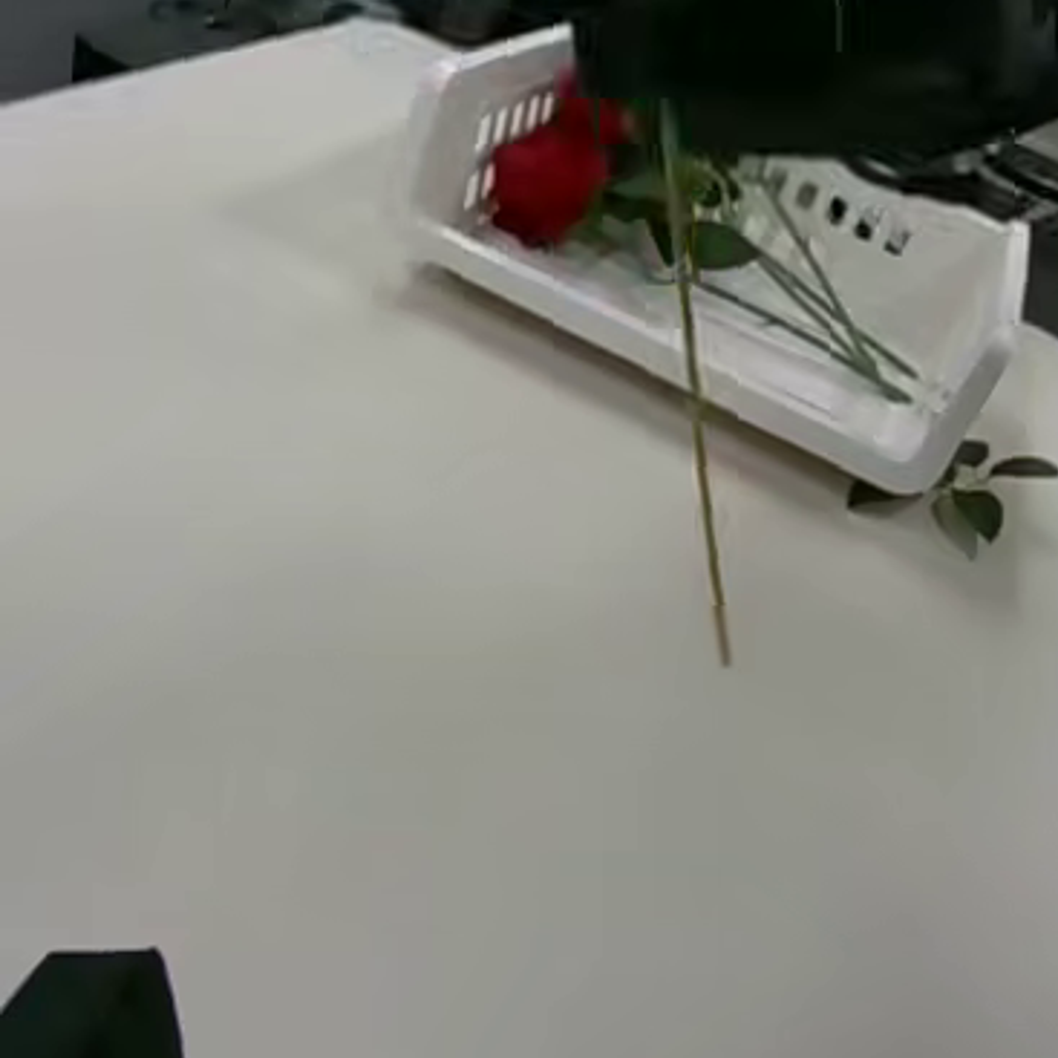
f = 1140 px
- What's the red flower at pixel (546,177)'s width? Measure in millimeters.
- 81 millimeters
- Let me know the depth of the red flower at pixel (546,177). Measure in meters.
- 0.726 meters
